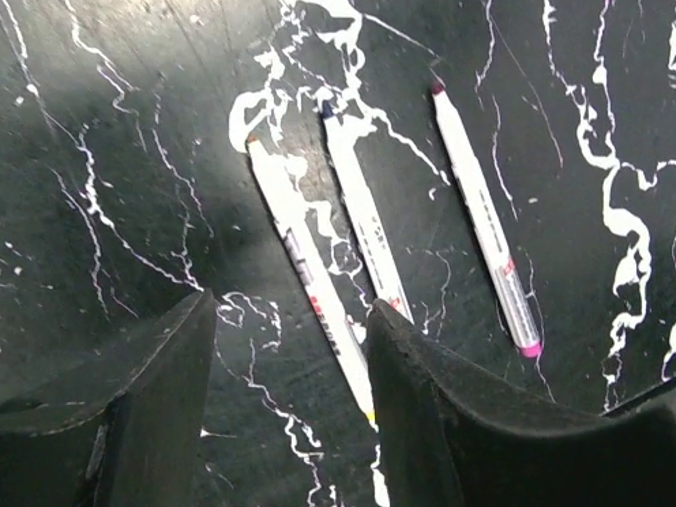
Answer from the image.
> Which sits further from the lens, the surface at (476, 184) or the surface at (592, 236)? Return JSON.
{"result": "surface at (592, 236)"}
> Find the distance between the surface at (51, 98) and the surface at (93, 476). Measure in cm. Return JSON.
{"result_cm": 13.4}
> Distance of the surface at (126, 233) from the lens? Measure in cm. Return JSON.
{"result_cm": 17.7}
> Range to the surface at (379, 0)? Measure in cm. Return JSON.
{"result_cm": 18.4}
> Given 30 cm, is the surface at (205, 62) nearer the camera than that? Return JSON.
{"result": true}
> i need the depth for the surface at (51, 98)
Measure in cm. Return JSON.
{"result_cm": 15.6}
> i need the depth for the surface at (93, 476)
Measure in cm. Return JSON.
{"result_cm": 6.1}
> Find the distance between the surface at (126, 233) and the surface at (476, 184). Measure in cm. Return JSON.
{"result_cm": 13.2}
